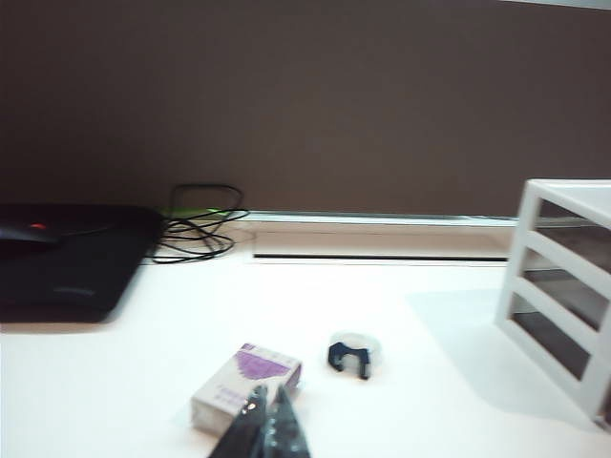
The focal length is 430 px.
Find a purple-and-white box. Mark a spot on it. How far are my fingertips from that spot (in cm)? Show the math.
Where the fingertips would meet: at (271, 403), depth ≈ 9.5 cm
Purple-and-white box: at (253, 366), depth ≈ 33.5 cm
Forward = object depth − fingertip depth = 33.5 − 9.5 = 24.0 cm
Right of the fingertips ≈ -3.7 cm
Down from the fingertips ≈ 6.8 cm
Total distance = √(forward² + right² + down²) = √(24.0² + (-3.7)² + 6.8²) = 25.2 cm
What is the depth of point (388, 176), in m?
0.679
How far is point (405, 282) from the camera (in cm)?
53.6
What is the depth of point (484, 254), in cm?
63.2
